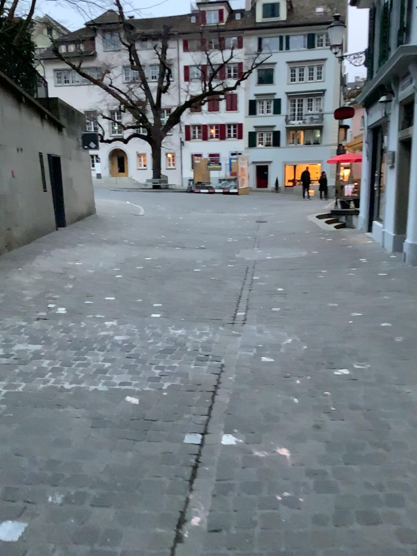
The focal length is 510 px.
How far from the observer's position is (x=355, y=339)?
13.4 ft

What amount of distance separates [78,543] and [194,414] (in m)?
1.12

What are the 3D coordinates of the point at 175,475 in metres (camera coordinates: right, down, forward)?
(-0.15, 0.91, 2.36)

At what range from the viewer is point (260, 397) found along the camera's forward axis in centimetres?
314

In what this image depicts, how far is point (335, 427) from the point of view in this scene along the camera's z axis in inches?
106

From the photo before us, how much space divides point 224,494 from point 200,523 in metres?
0.21

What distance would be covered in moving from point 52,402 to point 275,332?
203 centimetres

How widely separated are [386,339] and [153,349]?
183cm

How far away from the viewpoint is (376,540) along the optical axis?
1.85 meters

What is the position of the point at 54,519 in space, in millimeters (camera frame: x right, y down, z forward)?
(-610, 957, 2046)

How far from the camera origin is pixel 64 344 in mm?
4149

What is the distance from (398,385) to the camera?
3.14m

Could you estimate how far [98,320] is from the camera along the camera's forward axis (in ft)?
15.8

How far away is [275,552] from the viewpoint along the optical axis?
6.03 ft

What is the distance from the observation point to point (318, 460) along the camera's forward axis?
2400 mm

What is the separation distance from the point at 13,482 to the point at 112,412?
2.50 feet

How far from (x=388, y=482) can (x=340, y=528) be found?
37cm

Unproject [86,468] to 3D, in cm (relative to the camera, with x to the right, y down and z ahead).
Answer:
(-57, 89, 240)
